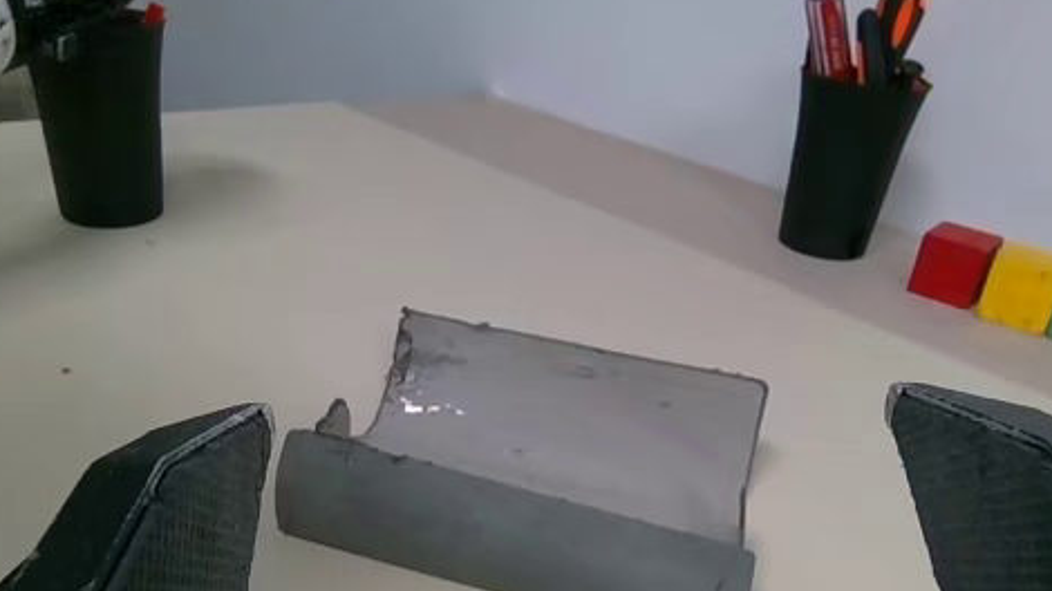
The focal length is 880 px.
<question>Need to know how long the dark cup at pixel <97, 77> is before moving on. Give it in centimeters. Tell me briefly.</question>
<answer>Looks like 11.7 cm.</answer>
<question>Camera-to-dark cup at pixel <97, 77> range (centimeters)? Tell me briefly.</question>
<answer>Maybe 46.4 cm.</answer>
